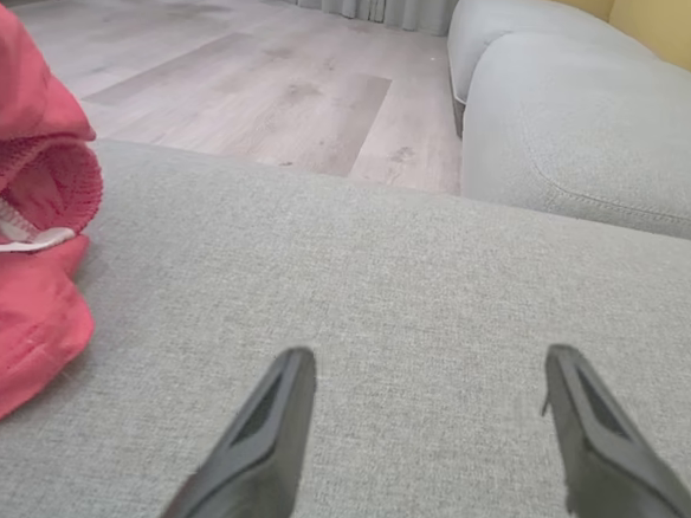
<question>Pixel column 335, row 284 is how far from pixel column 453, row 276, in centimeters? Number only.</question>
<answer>6.3</answer>
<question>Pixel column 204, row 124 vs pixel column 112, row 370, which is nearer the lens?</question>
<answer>pixel column 112, row 370</answer>
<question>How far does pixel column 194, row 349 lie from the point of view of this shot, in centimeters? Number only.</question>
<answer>23.3</answer>
